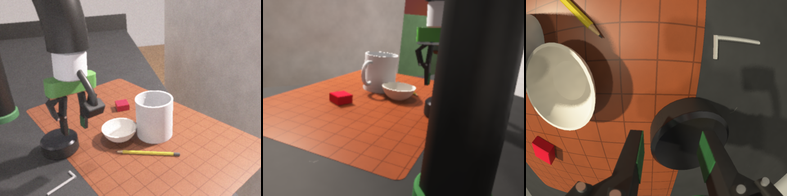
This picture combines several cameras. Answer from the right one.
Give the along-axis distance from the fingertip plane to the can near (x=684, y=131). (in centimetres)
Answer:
2.5 centimetres
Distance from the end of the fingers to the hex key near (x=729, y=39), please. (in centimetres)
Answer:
11.0 centimetres
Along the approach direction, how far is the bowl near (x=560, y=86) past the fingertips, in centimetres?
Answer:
4.3 centimetres
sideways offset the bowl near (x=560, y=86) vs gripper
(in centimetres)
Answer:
left 11.7 centimetres
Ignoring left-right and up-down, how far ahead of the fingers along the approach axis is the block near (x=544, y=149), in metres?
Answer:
0.027 metres
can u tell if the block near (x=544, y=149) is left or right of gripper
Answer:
left
